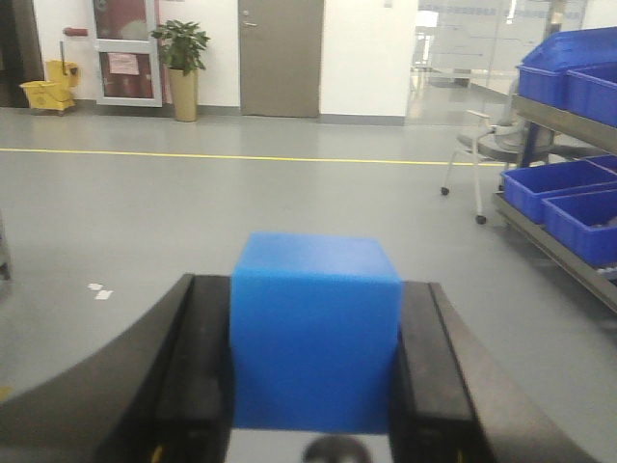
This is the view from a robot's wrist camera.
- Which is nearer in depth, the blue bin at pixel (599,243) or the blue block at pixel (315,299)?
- The blue block, it seems.
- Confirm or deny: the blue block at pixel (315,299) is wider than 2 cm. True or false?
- True.
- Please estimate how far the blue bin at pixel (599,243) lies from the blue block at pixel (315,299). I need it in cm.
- The distance is about 200 cm.
